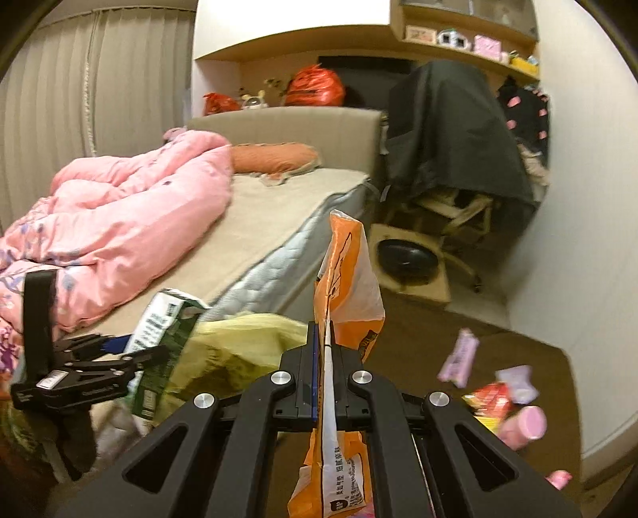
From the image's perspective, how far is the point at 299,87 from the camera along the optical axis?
3.789 ft

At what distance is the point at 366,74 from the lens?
148.3 cm

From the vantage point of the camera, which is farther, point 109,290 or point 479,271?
point 479,271

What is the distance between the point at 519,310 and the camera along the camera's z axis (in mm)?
948

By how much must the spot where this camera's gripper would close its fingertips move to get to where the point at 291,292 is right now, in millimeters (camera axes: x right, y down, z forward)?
(-80, 34, 567)

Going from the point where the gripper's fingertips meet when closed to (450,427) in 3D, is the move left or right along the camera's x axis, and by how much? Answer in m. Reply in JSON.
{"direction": "right", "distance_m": 0.036}

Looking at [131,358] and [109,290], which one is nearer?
[131,358]

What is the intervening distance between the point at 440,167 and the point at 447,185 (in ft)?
0.244

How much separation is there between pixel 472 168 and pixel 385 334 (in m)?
0.736

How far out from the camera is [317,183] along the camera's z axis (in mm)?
962

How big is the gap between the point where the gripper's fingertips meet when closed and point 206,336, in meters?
0.239

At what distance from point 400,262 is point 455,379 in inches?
23.36

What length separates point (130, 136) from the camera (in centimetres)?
154.4

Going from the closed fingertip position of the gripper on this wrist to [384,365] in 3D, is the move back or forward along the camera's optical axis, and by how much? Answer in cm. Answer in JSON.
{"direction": "forward", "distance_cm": 19.0}

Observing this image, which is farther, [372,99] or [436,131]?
[372,99]

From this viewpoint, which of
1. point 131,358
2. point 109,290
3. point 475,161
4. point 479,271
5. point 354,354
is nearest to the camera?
point 354,354

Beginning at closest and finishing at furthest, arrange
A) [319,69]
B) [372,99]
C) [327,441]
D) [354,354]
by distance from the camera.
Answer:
[327,441] < [354,354] < [319,69] < [372,99]

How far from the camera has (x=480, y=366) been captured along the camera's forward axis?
315 mm

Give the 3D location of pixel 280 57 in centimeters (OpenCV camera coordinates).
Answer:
(-32.4, -177.1, 148.9)

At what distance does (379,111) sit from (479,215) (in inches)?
27.19

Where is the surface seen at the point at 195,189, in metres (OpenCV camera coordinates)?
(-0.317, -0.201, 0.553)

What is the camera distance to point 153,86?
1490mm

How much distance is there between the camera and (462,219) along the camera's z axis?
2.922 ft

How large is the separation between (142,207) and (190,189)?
15.1 centimetres

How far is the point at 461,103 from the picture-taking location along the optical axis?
0.632 meters

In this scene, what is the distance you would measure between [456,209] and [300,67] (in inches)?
64.80

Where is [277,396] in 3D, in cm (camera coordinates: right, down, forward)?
(-1.4, 4.2, 7.2)
